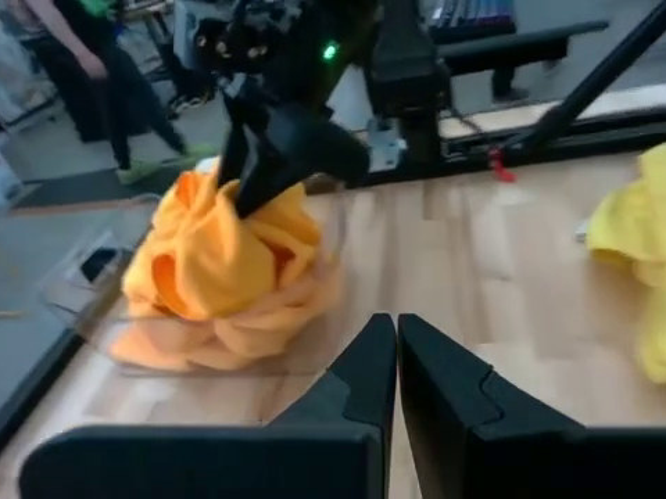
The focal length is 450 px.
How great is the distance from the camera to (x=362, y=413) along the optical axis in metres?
0.06

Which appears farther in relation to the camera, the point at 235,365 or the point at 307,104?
the point at 235,365

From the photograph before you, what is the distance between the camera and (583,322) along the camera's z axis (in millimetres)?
349

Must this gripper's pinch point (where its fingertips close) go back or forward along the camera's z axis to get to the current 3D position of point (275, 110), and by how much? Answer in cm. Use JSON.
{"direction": "forward", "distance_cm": 15.9}

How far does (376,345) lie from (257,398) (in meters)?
0.31

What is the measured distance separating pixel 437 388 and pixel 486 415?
11 millimetres

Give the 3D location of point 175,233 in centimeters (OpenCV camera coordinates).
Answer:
(-12.2, -1.2, 35.5)

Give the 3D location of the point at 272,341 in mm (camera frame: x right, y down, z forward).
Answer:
(-49, 75, 367)

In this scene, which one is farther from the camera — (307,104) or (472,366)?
(307,104)

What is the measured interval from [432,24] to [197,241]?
27.72 inches

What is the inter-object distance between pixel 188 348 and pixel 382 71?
0.36 metres

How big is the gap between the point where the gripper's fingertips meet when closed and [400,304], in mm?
313

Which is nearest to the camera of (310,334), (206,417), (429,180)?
(206,417)

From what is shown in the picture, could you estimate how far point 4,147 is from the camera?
4543 millimetres

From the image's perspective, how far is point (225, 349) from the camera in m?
0.38

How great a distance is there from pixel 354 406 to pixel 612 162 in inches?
22.34

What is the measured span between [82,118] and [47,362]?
406.9 cm

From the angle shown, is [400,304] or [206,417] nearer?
[206,417]

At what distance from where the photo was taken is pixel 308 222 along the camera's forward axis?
0.37 meters

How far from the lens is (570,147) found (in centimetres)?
53.0

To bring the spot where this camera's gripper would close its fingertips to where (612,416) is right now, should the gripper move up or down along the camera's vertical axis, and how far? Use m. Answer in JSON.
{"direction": "down", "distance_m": 0.090}

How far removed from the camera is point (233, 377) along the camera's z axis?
0.40 m

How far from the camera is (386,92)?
0.52m

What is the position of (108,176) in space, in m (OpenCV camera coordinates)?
(-1.618, -0.527, 3.324)

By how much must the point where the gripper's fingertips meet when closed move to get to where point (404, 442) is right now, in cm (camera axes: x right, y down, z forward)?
(3.5, 11.5, 20.1)

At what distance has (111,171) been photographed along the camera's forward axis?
11.110ft

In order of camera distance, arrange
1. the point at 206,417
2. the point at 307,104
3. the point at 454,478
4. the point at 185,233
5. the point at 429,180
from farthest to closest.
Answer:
1. the point at 429,180
2. the point at 206,417
3. the point at 185,233
4. the point at 307,104
5. the point at 454,478
